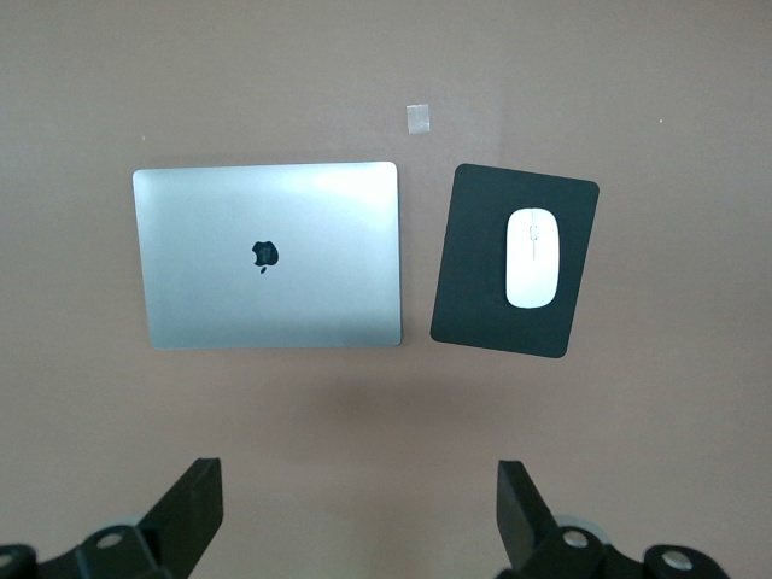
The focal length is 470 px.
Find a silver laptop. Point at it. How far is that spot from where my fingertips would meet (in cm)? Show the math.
Where the fingertips would meet: pixel (360, 471), depth ≈ 16.4 cm
Silver laptop: pixel (269, 256), depth ≈ 53.7 cm
Forward = object depth − fingertip depth = 53.7 − 16.4 = 37.3 cm
Right of the fingertips ≈ -12.8 cm
Down from the fingertips ≈ -10.6 cm
Straight-line distance = √(forward² + right² + down²) = √(37.3² + (-12.8)² + (-10.6)²) = 40.8 cm
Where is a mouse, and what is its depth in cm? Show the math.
Location: (532, 226)
Edge pixels: (532, 208), (532, 308)
Size in pixels = 308 − 208 = 100 px
True size ≈ 11.2 cm
Depth = focal length × true size / size in pixels = 470 × 11.2 / 100 = 52.6 cm
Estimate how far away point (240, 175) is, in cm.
52.4
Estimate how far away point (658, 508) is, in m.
0.580
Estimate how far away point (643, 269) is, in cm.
53.3
